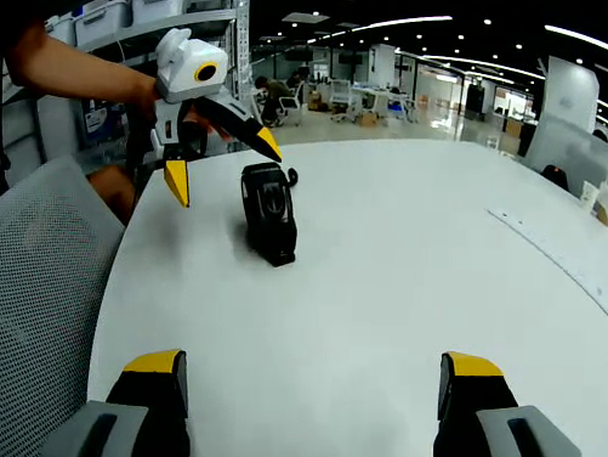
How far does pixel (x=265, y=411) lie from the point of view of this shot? 13.4 centimetres
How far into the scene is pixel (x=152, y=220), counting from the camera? 34.0 centimetres
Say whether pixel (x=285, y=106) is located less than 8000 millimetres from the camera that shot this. Yes
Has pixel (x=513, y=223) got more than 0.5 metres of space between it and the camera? No
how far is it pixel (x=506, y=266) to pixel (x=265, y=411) 30.6 centimetres
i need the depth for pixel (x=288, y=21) 372.6 centimetres
